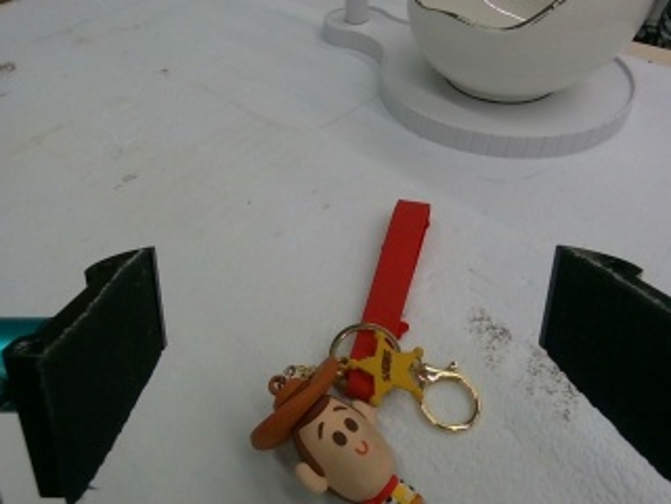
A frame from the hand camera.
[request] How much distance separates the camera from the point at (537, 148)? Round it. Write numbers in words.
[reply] Twenty-eight centimetres.
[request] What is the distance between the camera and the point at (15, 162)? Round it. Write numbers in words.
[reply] Twenty-nine centimetres.
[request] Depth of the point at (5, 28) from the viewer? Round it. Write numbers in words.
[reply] Forty-six centimetres.
